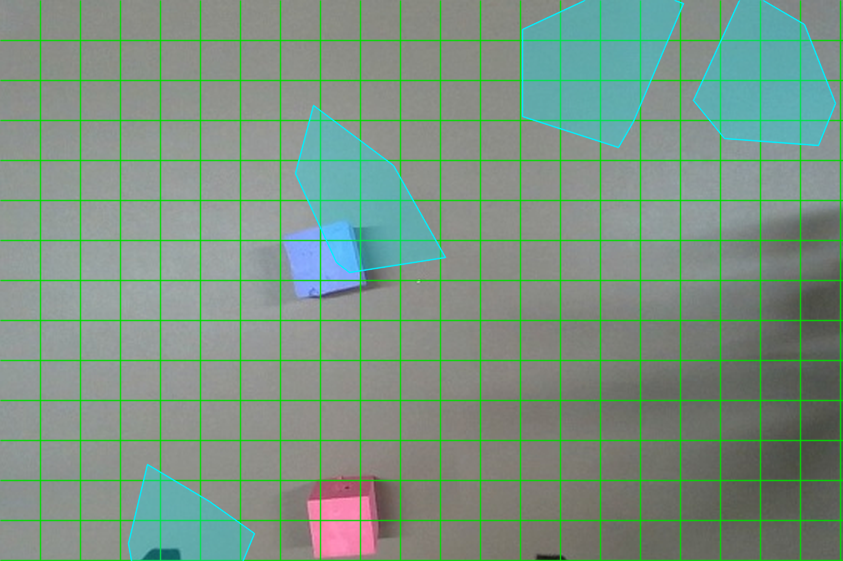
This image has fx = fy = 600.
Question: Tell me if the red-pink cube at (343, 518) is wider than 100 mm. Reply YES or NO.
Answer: NO.

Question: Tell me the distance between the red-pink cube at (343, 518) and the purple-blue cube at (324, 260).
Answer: About 246 mm.

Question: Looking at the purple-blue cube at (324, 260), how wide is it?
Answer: About 67 mm.

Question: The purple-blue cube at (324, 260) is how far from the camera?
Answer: About 544 mm.

